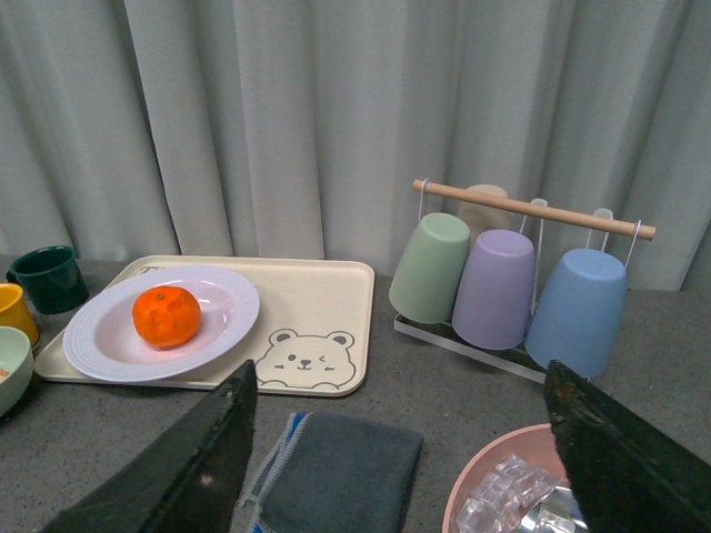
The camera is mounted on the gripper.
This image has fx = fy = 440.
**Question:** What's the spacing between the jaw tips and the grey cloth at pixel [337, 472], in centimeters?
**Answer:** Measured from the fingertips, the grey cloth is 30.4 cm away.

**Question:** Sideways and up-down adjustment to point the claw at the pink bowl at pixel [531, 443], in centimeters?
**Answer:** For a straight-on approach to the pink bowl, shift the end effector 11.5 cm to the right and 19.0 cm down.

**Question:** In the left-right direction, how far is the cup rack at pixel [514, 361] from the fingers, in centimeters?
**Answer:** The lateral offset of the cup rack from the gripper fingertips is 16.7 cm to the right.

**Question:** please estimate depth for the cup rack
[centimeters]
**Answer:** The distance between the lens and the cup rack is 49.0 cm.

